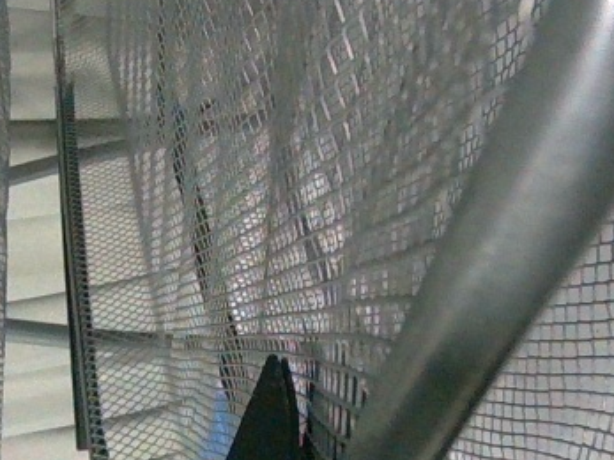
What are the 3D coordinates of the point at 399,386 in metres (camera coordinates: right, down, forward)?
(0.010, 0.017, 0.078)

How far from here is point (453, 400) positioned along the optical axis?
7.6 centimetres

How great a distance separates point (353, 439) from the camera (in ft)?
0.258

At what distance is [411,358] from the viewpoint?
3.05 inches

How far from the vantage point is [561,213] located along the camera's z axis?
7.2 centimetres

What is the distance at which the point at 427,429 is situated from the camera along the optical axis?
3.00 inches

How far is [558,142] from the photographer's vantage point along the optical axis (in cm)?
7.1

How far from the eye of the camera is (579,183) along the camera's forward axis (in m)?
0.072

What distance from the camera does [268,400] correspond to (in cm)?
8.4

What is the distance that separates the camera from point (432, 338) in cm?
7.7
